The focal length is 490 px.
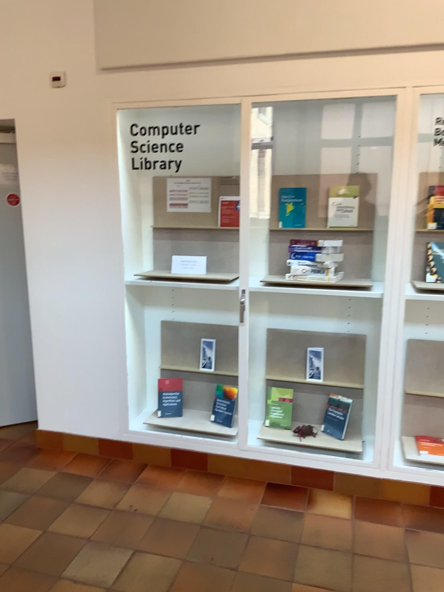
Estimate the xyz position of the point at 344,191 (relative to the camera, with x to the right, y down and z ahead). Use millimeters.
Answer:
(710, -561, 2834)

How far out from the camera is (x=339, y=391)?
3.05 metres

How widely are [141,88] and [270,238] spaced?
113 cm

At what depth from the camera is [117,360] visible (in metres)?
3.04

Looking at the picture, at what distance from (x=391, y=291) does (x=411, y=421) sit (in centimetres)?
92

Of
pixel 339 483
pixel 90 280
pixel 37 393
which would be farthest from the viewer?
pixel 37 393

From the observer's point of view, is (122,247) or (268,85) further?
(122,247)

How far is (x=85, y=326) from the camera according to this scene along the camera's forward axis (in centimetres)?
307

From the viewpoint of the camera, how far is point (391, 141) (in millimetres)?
2736

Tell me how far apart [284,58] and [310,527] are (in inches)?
92.3

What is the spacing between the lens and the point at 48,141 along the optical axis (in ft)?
9.53

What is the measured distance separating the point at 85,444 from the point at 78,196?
159cm

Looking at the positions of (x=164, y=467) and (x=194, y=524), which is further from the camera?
(x=164, y=467)

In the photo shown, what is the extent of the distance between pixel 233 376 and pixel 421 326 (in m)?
1.19

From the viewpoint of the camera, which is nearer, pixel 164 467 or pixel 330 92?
pixel 330 92

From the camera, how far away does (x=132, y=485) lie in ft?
9.26

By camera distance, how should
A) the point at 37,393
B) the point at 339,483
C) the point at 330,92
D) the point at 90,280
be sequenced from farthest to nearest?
the point at 37,393 > the point at 90,280 > the point at 339,483 > the point at 330,92

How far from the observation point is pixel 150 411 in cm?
321

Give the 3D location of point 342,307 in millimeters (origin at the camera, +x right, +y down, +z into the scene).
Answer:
(736, 110, 2992)

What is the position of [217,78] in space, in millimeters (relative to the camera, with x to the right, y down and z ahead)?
(-19, -1098, 2566)

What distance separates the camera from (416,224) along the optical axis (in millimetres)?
2773

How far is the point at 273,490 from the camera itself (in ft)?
9.14

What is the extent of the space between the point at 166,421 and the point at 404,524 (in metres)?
1.48
